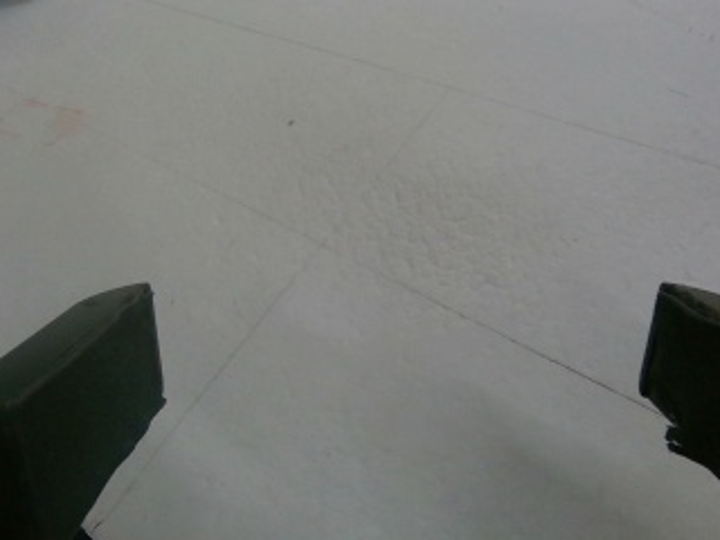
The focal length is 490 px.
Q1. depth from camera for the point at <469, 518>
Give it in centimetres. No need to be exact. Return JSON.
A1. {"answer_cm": 12}

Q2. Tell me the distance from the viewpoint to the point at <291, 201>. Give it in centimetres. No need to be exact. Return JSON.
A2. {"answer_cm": 19}

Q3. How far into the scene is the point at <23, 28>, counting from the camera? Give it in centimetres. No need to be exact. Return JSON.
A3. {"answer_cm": 29}

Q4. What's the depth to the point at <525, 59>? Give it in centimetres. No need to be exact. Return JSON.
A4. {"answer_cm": 21}

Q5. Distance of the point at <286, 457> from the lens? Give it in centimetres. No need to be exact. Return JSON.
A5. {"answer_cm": 14}

